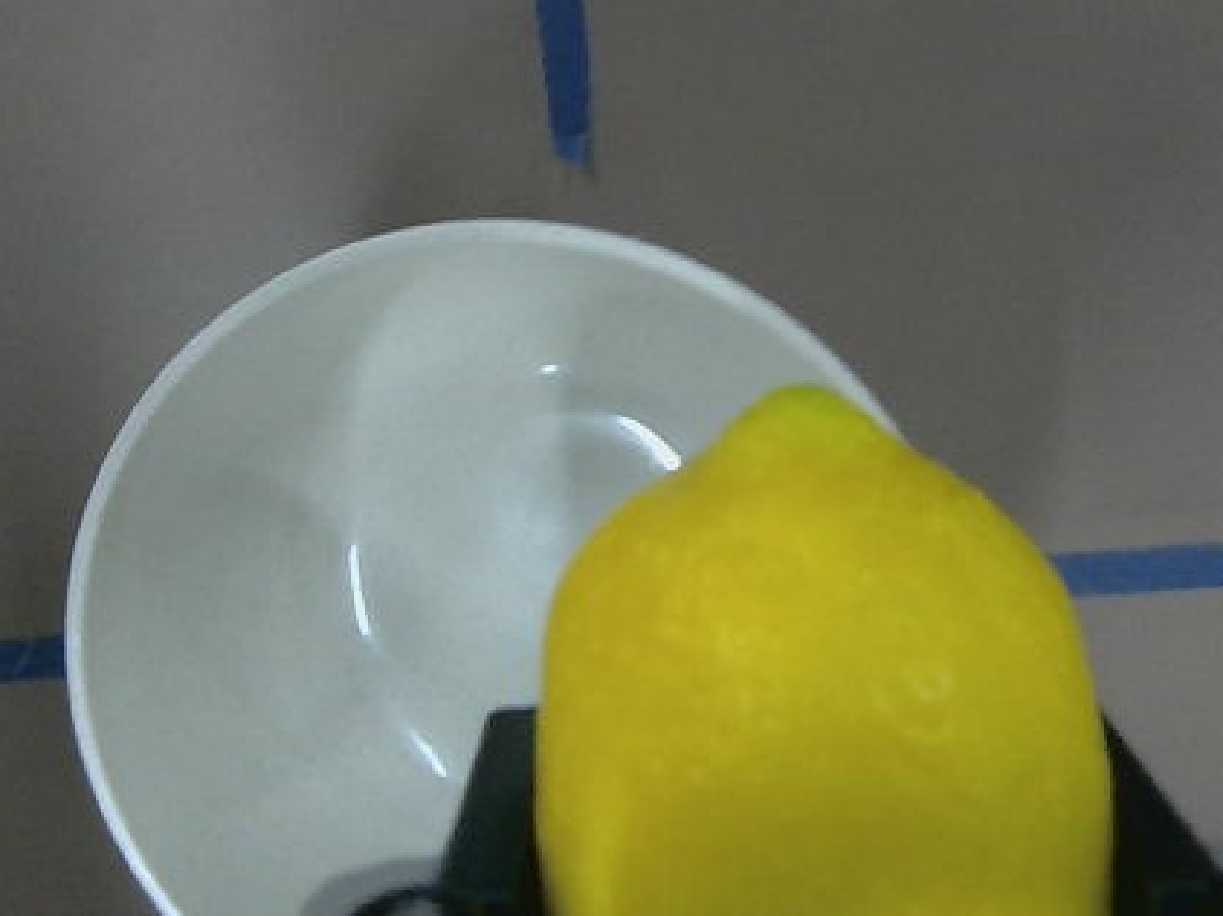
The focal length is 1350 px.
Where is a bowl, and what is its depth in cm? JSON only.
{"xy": [343, 505], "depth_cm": 28.5}
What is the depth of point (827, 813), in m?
0.12
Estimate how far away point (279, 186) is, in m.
0.29
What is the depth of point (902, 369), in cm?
28.4
